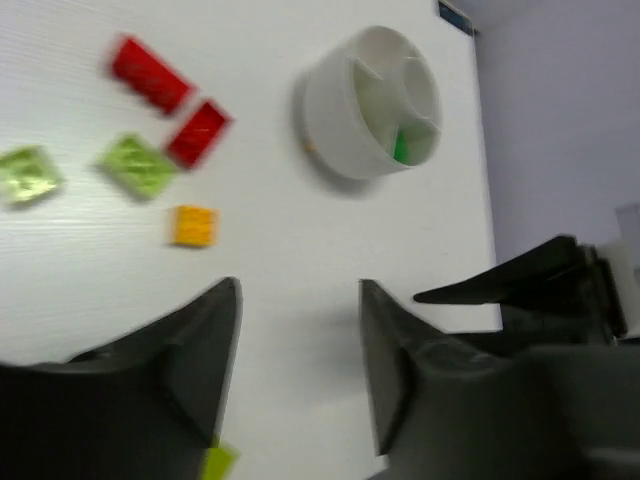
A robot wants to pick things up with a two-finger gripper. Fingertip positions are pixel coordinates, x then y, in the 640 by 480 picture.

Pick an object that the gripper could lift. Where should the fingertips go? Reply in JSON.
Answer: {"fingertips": [[114, 192], [156, 146]]}

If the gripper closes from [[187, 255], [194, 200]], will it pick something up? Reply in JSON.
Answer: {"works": true}

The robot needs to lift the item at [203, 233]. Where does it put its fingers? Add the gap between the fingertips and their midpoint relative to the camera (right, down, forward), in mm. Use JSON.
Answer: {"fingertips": [[161, 222], [218, 230]], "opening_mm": 52, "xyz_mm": [-106, -15, 344]}

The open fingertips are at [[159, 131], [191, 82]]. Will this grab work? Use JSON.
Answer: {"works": true}

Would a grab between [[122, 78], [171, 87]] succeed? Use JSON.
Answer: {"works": false, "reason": "too_narrow"}

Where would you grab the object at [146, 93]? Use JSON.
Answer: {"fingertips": [[117, 39], [176, 124]]}

